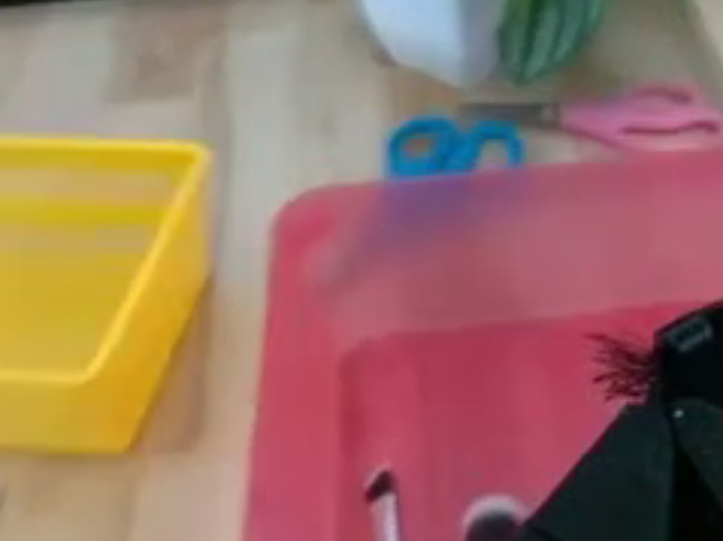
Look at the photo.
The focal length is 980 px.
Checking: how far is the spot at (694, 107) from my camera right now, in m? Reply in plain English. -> Seen from the camera, the spot at (694, 107) lies at a depth of 0.443 m.
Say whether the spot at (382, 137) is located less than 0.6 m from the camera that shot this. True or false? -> true
